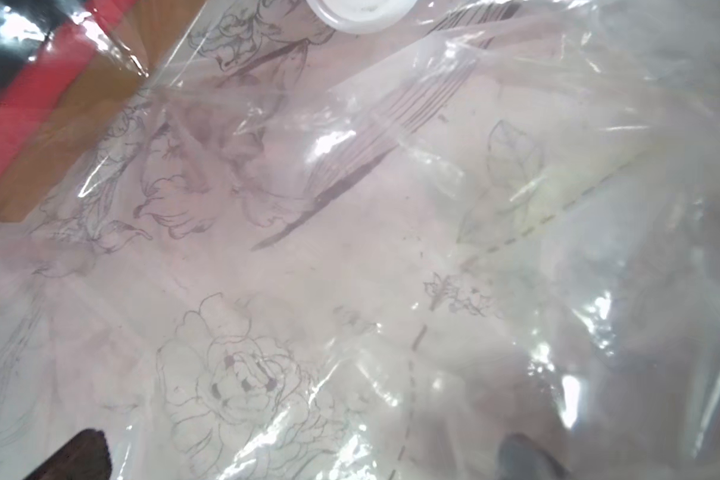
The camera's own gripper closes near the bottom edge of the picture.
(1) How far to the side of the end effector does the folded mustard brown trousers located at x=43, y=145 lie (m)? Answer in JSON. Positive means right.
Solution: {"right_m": -0.155}
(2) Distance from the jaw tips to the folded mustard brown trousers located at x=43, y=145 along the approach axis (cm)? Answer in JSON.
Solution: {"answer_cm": 17.2}
